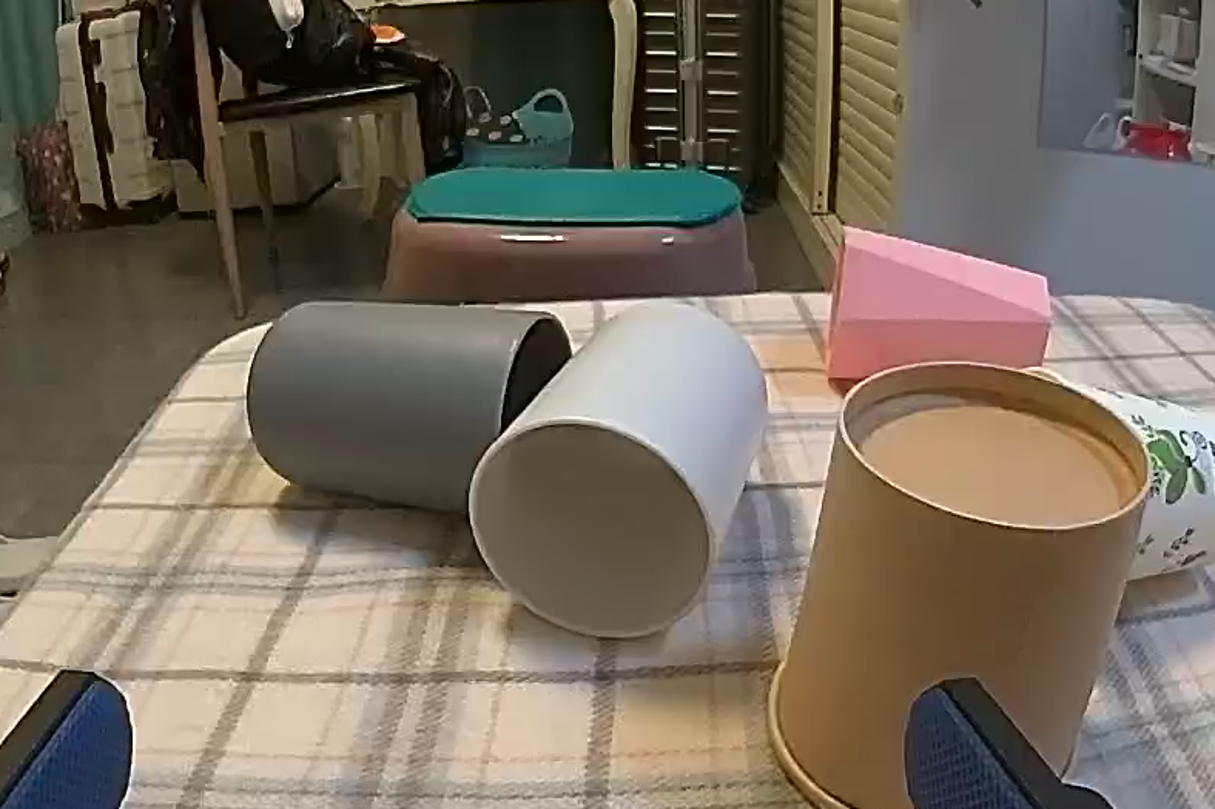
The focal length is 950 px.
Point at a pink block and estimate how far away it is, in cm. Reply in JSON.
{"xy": [905, 301], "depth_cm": 36.8}
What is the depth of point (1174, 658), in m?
0.23
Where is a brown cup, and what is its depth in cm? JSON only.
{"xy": [982, 496], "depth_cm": 17.8}
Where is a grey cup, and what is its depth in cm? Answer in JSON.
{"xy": [375, 398], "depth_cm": 30.6}
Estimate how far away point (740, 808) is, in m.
0.21
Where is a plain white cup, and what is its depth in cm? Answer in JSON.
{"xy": [606, 496], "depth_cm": 24.9}
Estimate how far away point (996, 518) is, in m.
0.17
